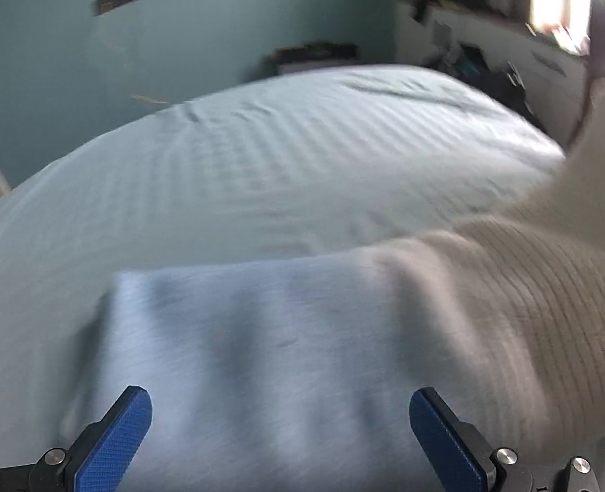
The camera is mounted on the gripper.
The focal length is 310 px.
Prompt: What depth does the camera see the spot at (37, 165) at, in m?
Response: About 1.173 m.

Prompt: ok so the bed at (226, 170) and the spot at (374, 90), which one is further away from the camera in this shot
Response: The spot at (374, 90).

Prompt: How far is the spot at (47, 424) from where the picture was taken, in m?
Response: About 0.174 m.

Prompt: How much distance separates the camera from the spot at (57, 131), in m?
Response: About 1.133 m.

